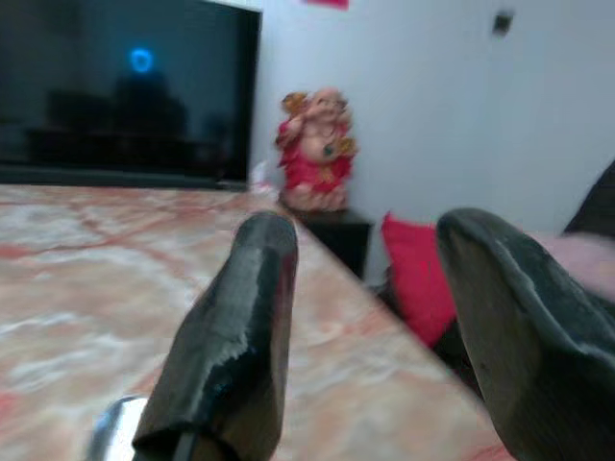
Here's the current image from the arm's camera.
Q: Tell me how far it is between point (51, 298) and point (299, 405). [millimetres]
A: Straight-line distance, point (51, 298) to point (299, 405): 274 mm.
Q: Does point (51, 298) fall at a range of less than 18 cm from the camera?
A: Nope.
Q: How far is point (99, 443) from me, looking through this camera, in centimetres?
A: The z-distance from the camera to point (99, 443) is 22 cm.
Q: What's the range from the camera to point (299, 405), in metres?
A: Point (299, 405) sits 0.28 m from the camera.
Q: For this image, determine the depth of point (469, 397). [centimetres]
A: In this image, the depth of point (469, 397) is roughly 31 cm.
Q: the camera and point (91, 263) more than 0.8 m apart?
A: Nope.
